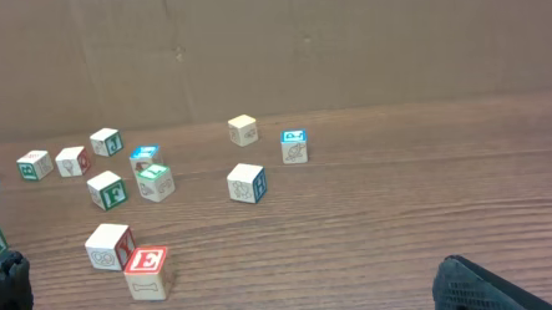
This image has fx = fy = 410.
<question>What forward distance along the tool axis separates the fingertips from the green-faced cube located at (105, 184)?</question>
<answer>Around 31.4 centimetres to go.</answer>
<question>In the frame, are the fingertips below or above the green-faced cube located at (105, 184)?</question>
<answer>The fingertips appear below the green-faced cube located at (105, 184) in the frame.</answer>
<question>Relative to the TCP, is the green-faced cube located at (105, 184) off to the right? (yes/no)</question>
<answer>No</answer>
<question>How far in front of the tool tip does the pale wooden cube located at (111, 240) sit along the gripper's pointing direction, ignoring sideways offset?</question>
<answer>21.6 centimetres or so.</answer>
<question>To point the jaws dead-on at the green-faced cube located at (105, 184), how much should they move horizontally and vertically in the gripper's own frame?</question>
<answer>Go 15.6 centimetres left and 17.8 centimetres down.</answer>
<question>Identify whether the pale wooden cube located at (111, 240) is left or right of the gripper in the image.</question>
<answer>That's left.</answer>
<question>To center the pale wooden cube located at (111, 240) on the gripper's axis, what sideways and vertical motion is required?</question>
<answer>Go 11.9 centimetres left and 17.4 centimetres down.</answer>
